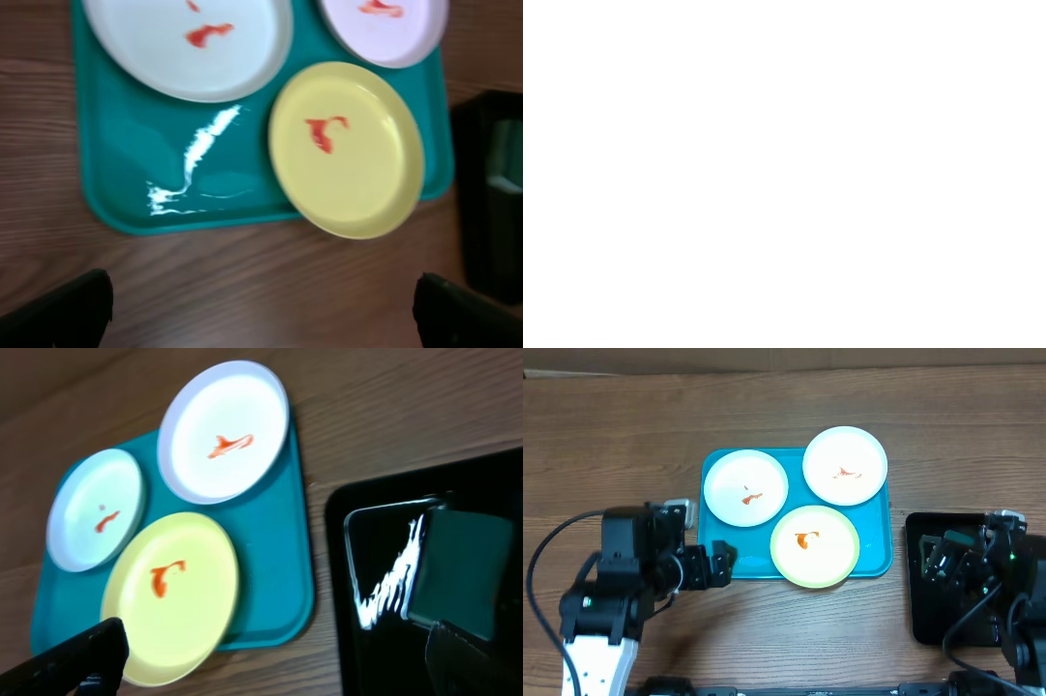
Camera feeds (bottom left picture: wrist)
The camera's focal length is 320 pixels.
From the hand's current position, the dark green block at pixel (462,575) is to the right.
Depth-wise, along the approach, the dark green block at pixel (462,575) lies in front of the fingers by 12.6 centimetres.
